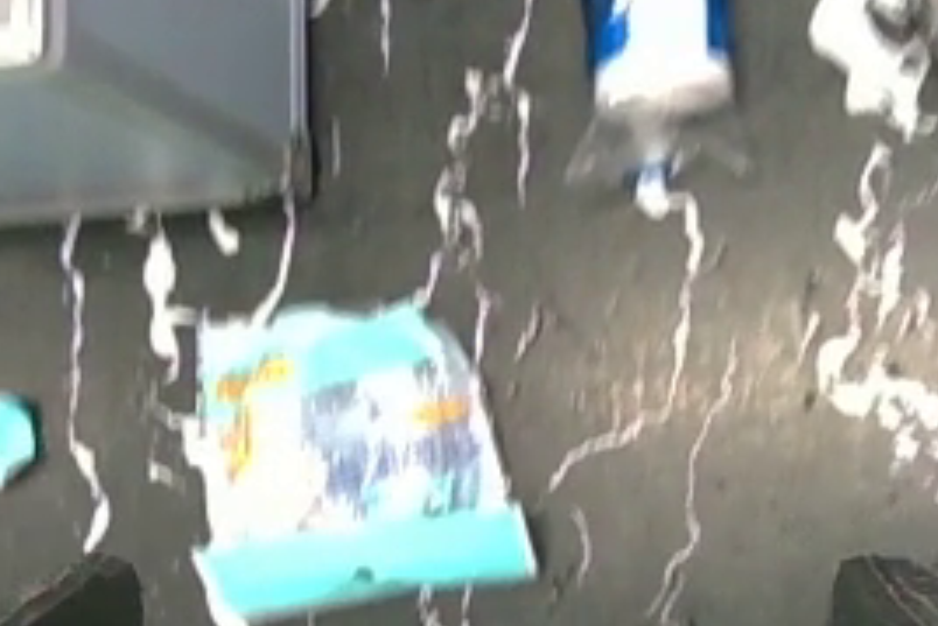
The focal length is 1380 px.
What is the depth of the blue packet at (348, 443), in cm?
32.7
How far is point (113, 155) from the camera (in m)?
0.29
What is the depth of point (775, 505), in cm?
31.5
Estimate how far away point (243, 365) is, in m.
0.33
